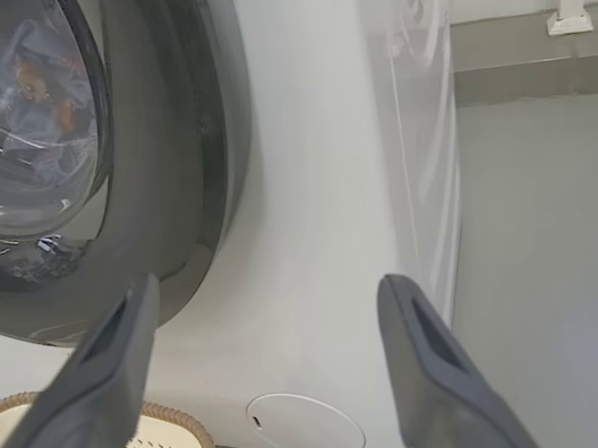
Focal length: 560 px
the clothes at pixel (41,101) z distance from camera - 43 cm.
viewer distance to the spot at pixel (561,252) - 65 cm.
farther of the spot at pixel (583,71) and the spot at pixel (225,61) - The spot at pixel (583,71).
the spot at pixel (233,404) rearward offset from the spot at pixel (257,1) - 22 cm.
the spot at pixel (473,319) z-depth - 60 cm.
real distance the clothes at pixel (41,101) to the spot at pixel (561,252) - 57 cm.
